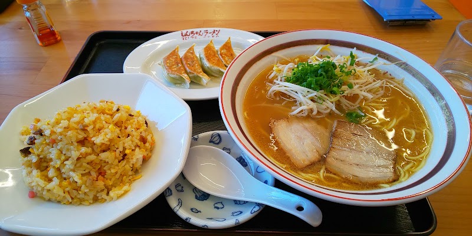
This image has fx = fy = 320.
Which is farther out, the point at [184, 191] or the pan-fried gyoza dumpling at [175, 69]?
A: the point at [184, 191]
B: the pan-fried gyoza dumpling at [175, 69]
B
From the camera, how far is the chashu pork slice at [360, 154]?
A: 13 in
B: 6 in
A
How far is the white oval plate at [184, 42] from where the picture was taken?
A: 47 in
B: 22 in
B
